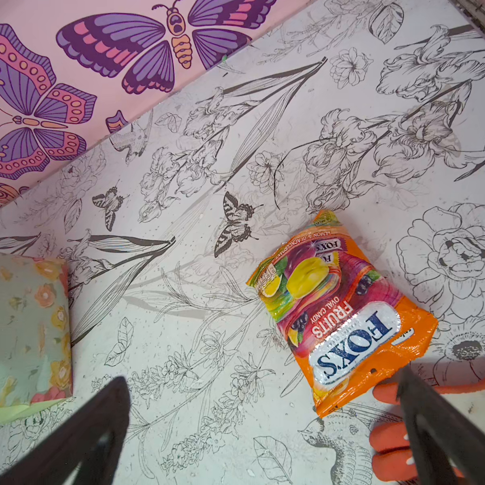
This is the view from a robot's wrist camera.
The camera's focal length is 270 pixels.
how far sideways is the orange candy bag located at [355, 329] from the tool tip
Measure in millimeters.
=> Right 87 millimeters.
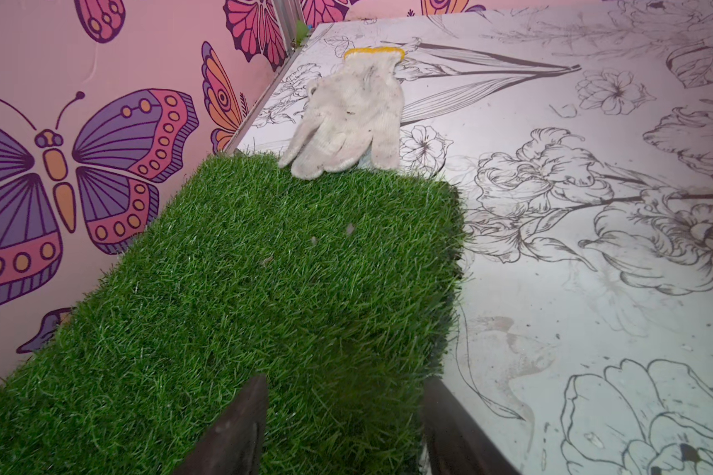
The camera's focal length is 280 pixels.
how far sideways is the white glove from the tool tip
Measure in millimeters.
=> Right 17 millimeters.
